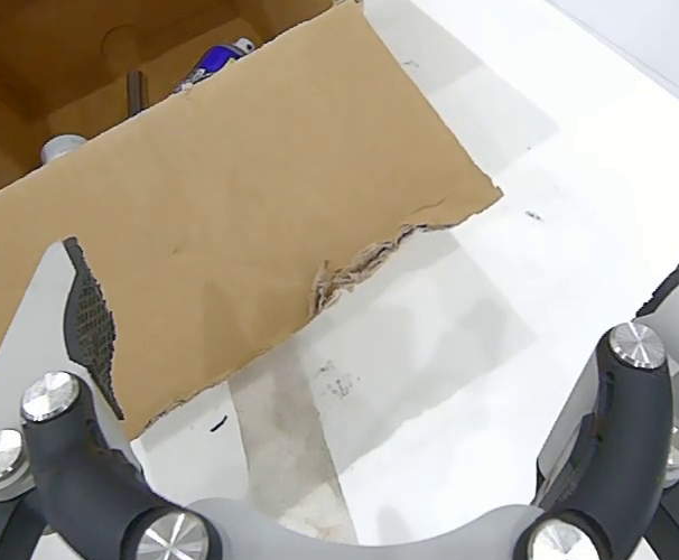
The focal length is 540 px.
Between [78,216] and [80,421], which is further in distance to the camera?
[78,216]

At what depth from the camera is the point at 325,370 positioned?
1.104 ft

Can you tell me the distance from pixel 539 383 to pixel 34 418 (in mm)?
271

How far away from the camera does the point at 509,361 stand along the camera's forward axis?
0.31 metres

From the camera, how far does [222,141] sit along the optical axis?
23.1 cm

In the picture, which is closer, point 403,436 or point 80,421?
point 80,421

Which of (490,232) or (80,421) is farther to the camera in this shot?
(490,232)

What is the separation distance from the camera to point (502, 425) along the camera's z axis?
30.0cm

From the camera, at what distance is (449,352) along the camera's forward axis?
32.3 cm

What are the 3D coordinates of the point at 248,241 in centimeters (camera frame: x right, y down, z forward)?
(-4.0, -1.6, 22.6)

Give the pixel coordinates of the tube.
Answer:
(220, 58)

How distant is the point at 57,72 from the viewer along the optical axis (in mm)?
492

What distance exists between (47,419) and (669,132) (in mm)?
396

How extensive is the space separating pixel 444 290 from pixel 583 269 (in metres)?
0.09

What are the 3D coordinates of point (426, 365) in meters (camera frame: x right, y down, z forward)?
(0.047, 0.050, 0.323)

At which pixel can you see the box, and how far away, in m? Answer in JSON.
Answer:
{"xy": [39, 86], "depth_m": 0.494}

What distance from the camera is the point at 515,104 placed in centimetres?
38.6

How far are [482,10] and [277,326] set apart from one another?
1.189 ft

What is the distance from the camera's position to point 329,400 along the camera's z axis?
12.91 inches
